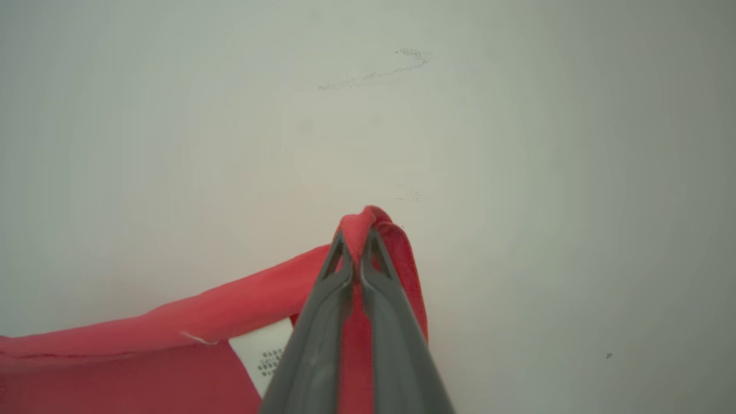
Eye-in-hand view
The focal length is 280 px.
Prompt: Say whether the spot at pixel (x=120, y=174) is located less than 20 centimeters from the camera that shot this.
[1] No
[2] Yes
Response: 1

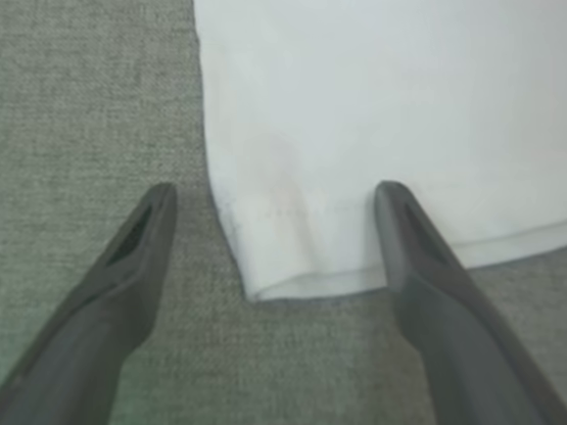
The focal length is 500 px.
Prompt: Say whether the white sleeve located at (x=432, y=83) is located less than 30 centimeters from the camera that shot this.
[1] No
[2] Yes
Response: 2

